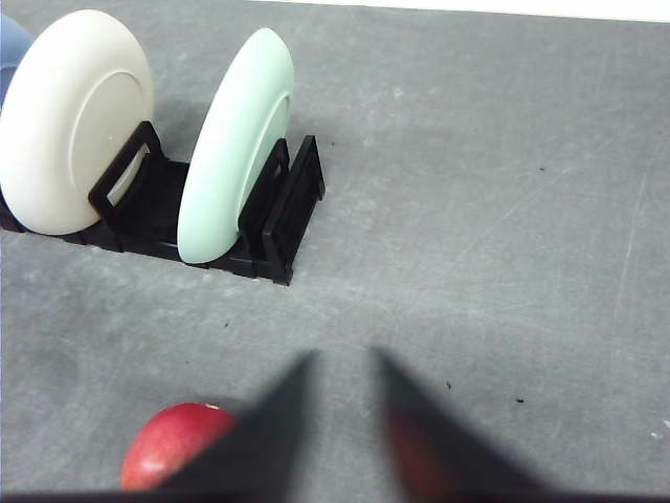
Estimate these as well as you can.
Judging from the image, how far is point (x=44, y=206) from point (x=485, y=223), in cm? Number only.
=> 38.5
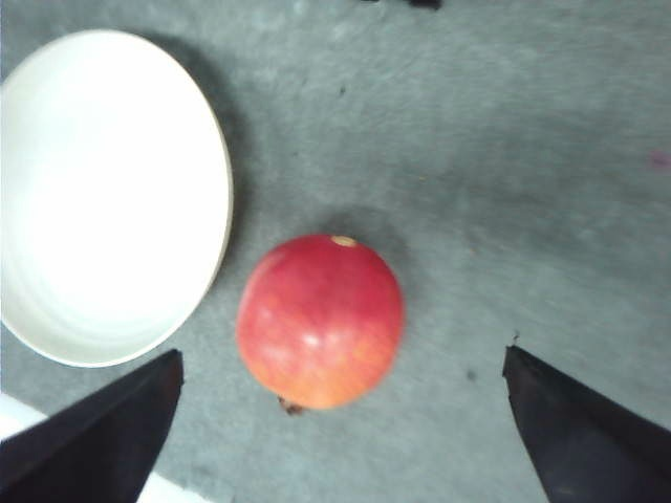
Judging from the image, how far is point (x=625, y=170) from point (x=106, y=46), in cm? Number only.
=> 29.8
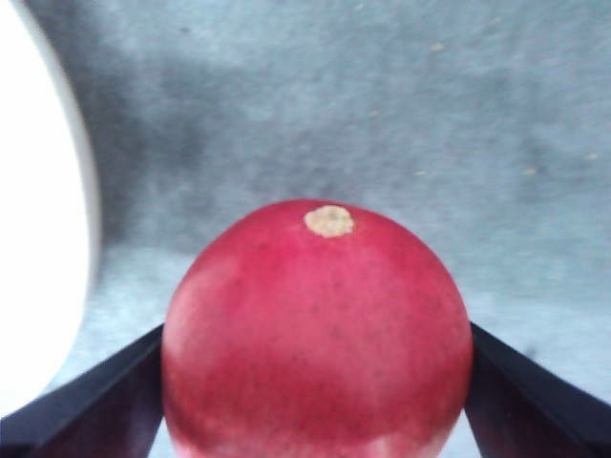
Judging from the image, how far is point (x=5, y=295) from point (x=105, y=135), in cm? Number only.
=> 7.6
